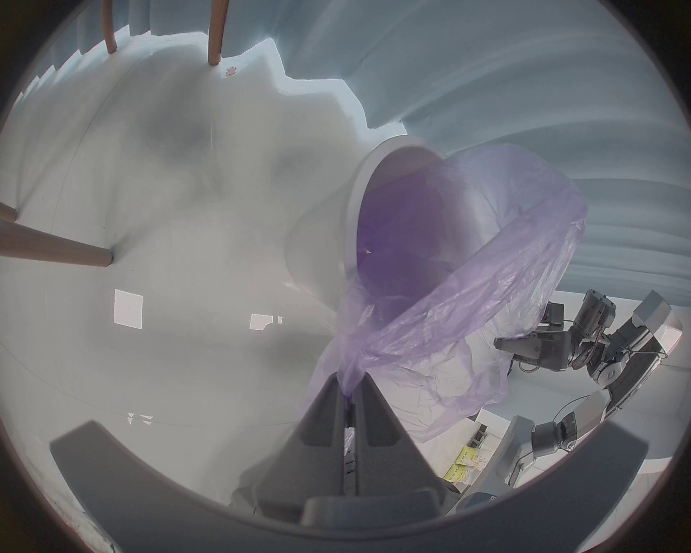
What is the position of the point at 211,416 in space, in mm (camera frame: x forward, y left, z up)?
(261, 262, -274)

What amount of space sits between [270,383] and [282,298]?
7.04 inches

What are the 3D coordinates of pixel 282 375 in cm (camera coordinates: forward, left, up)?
(34.1, 12.8, -20.0)

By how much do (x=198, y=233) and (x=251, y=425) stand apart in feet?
1.287

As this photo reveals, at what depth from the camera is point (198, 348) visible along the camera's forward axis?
25.5 cm

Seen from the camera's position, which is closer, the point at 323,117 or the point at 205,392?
the point at 205,392

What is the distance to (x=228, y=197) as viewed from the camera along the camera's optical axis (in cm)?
26.5

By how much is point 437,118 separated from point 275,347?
61.9 centimetres

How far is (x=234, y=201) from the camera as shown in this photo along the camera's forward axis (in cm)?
27.1

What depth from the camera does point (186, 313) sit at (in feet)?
0.799

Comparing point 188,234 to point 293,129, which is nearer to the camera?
point 188,234

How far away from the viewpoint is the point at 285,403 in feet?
1.139

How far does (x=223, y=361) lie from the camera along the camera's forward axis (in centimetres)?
27.8

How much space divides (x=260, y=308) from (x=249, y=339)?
0.204 feet

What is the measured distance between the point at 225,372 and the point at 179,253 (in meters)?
0.221

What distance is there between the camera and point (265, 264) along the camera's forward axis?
0.312 metres

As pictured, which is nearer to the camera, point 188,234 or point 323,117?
point 188,234

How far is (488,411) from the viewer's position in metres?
0.914

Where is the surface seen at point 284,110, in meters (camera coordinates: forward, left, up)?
(0.286, 0.123, 0.336)

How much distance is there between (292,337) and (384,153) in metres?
0.336

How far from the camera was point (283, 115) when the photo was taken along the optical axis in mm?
287
